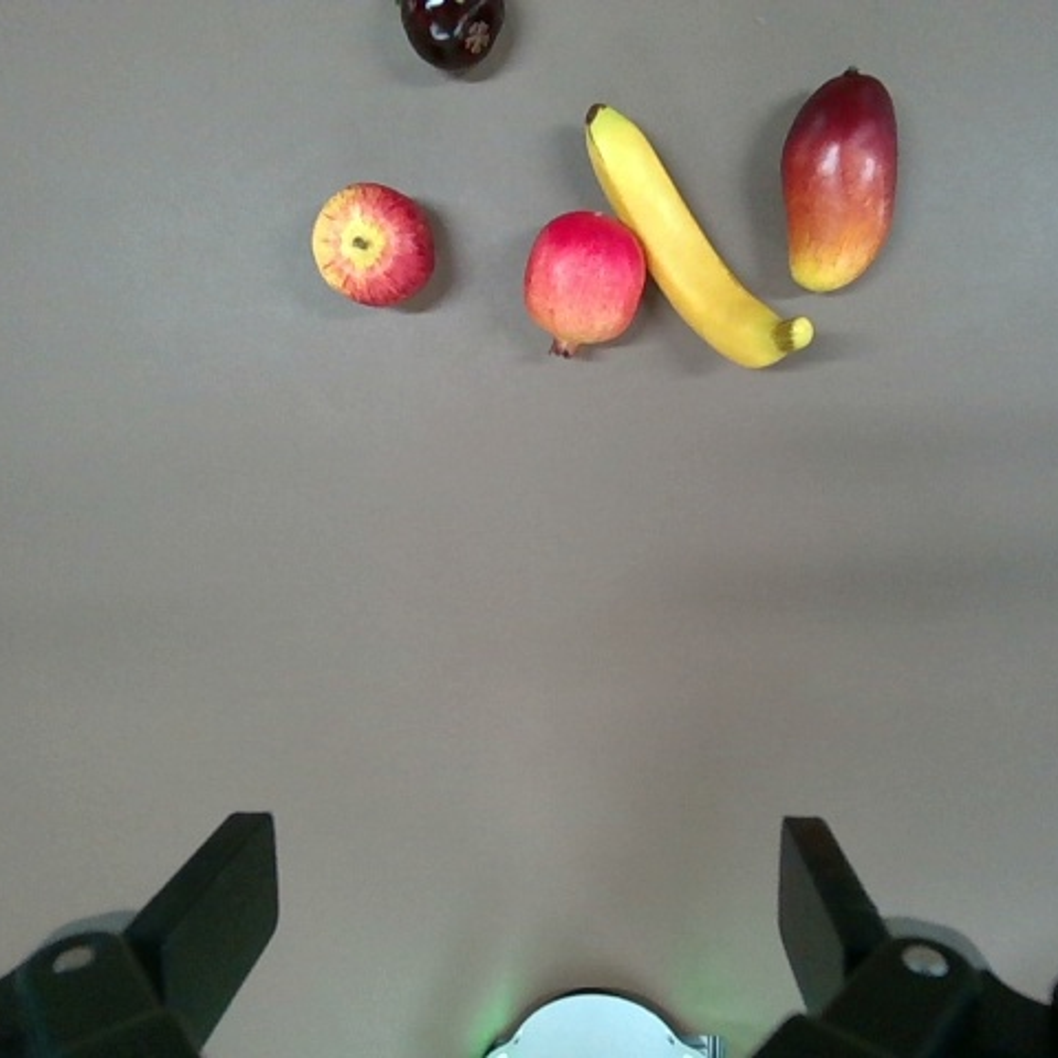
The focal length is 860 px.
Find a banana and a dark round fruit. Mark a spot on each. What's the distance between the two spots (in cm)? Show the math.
Banana: pixel (730, 318), depth: about 51.7 cm
Dark round fruit: pixel (455, 42), depth: about 49.5 cm
Gap in the image plane: about 22.7 cm
Depth gap = 51.7 - 49.5 = 2.2 cm
Distance = sqrt(gap in the image plane^2 + depth gap^2) = sqrt(22.7^2 + 2.2^2) = 22.8 cm
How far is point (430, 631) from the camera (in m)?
0.629
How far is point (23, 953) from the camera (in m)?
0.718
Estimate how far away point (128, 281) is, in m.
0.580
